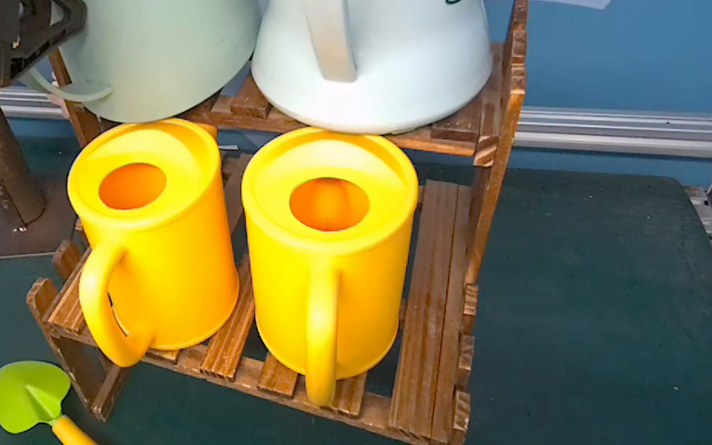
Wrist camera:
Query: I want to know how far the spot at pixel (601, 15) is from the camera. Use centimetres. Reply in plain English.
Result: Roughly 64.6cm.
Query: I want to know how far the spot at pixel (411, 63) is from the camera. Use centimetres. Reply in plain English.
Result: Roughly 32.0cm.
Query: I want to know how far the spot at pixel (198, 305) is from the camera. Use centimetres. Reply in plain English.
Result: Roughly 35.2cm.
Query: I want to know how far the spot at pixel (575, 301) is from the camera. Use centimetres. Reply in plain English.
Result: Roughly 63.0cm.
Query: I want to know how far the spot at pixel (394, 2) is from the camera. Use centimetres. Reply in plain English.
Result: Roughly 29.9cm.
